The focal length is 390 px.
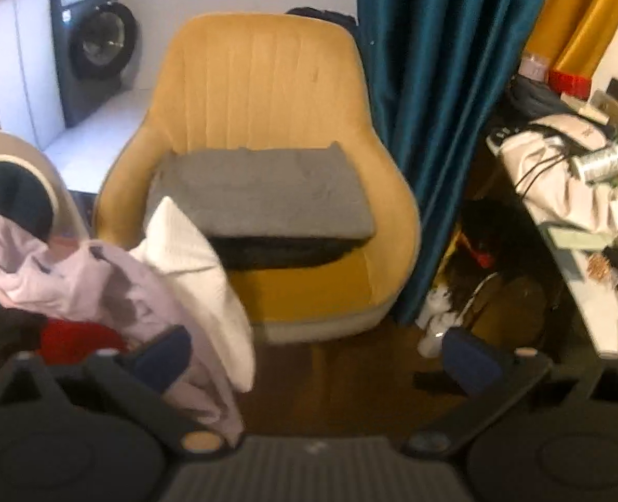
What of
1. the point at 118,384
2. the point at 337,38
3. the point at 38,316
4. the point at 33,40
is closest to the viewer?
the point at 118,384

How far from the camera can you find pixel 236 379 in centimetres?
50.6

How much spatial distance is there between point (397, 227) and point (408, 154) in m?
0.173

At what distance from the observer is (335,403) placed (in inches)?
38.57

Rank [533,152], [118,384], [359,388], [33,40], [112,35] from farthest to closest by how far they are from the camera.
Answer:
[112,35], [33,40], [359,388], [533,152], [118,384]

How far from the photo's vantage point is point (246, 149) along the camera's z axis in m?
0.770

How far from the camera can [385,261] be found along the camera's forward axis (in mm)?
673

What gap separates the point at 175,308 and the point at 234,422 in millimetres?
209

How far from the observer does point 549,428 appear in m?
0.053

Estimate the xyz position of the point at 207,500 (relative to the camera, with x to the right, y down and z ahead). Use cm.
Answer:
(-1.4, 3.4, 4.3)

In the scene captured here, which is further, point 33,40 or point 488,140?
point 33,40

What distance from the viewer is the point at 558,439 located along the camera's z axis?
50 mm

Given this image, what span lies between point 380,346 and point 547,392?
3.578 ft

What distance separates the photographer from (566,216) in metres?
0.444

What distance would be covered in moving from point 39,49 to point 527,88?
2.033 meters

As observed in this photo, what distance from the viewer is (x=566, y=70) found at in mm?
681

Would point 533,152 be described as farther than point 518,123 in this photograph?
No

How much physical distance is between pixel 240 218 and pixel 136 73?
2.223 meters

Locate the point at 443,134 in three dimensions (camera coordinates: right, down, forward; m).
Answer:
(0.269, -0.233, 0.712)

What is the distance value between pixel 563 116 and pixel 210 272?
0.639 m

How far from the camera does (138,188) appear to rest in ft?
2.068

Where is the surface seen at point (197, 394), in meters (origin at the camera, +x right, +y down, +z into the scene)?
(-0.140, 0.181, 0.446)

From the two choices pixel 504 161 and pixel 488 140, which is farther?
pixel 488 140
